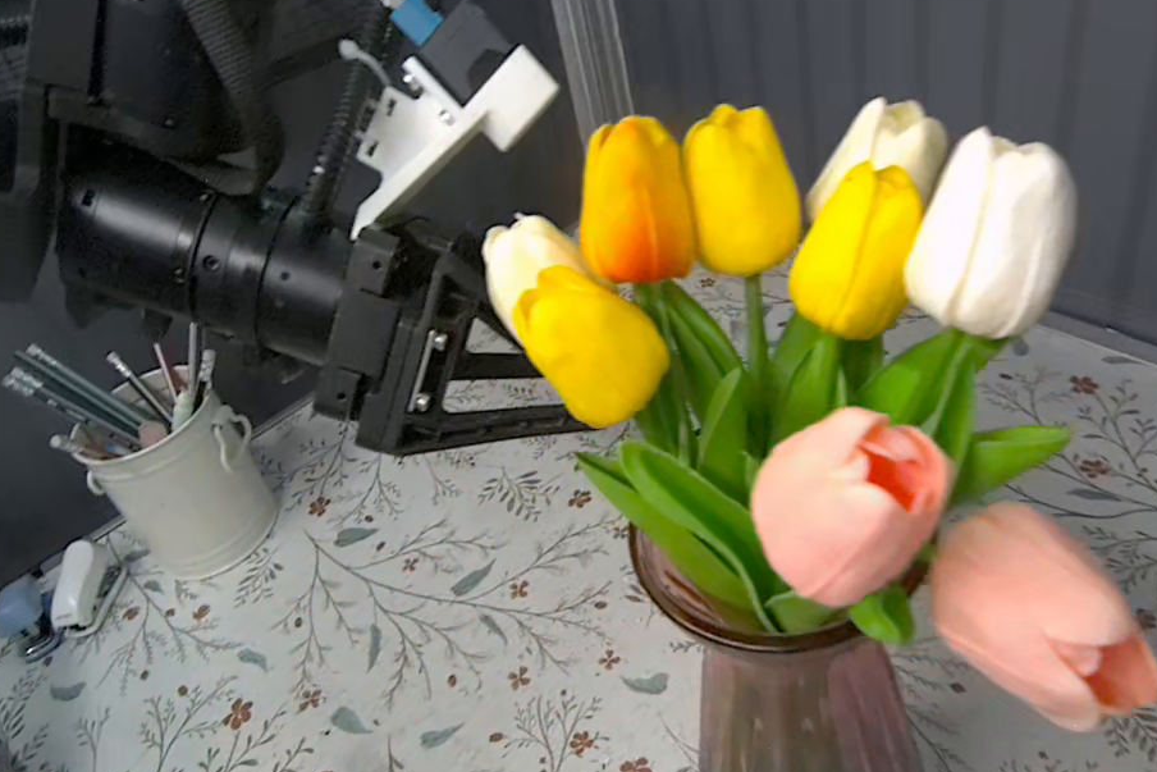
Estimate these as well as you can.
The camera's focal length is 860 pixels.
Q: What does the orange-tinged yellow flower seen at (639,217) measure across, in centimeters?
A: 3 cm.
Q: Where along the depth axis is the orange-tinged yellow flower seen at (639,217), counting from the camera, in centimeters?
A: 24 cm.
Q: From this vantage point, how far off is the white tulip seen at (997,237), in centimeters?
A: 20 cm.
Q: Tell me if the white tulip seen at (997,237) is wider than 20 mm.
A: Yes.
